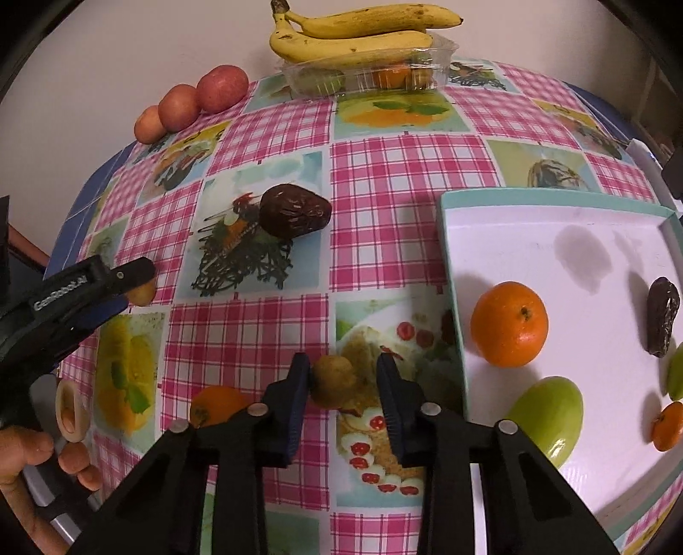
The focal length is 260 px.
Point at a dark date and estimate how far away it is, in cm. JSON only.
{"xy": [290, 211], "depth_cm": 14.0}
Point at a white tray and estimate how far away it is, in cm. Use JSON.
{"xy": [558, 251], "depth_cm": 12.1}
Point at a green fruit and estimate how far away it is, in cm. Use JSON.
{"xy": [549, 411], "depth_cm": 7.0}
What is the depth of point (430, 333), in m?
0.126
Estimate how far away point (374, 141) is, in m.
0.174
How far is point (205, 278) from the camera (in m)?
0.167
